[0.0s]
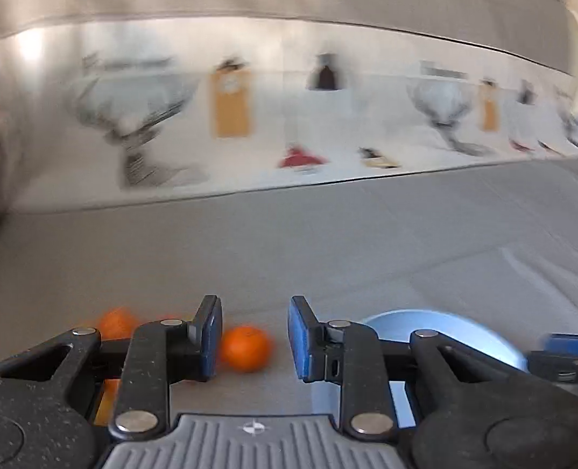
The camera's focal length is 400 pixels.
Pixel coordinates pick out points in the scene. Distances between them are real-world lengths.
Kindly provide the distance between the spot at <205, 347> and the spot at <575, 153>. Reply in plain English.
Somewhere around 122.3 cm.
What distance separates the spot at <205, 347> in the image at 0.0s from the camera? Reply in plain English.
Depth: 10.5 cm.
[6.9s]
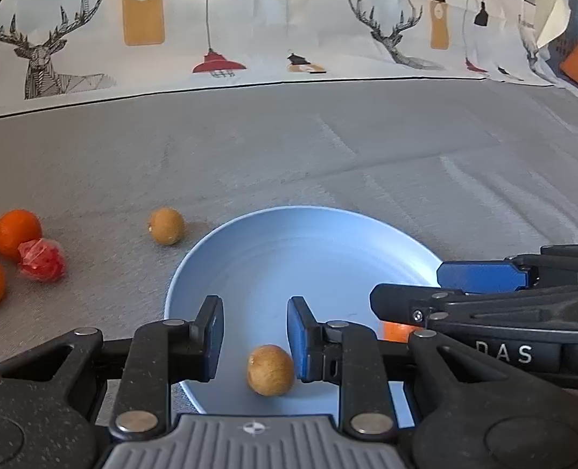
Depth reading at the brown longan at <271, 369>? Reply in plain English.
The brown longan at <271, 369> sits about 20.3 cm away.
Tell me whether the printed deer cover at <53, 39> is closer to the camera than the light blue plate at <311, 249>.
Nope
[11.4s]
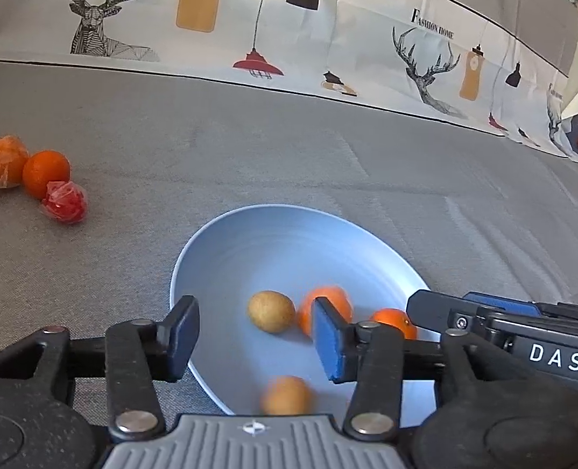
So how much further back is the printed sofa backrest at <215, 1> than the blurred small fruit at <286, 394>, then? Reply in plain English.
It's 31.4 cm deeper.
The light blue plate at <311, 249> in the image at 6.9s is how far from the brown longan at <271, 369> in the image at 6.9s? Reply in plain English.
Looks like 11.5 cm.
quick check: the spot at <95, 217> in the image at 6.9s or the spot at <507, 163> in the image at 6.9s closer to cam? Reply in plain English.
It looks like the spot at <95, 217> in the image at 6.9s is nearer.
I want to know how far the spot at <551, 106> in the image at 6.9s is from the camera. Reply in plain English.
That's 75.3 cm.
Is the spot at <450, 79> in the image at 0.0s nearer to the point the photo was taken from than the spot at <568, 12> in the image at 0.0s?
Yep
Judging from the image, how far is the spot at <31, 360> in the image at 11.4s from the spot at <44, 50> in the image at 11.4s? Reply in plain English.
Best guess: 49.8 cm.
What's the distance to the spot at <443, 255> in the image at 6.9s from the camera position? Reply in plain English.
Roughly 32.7 cm.
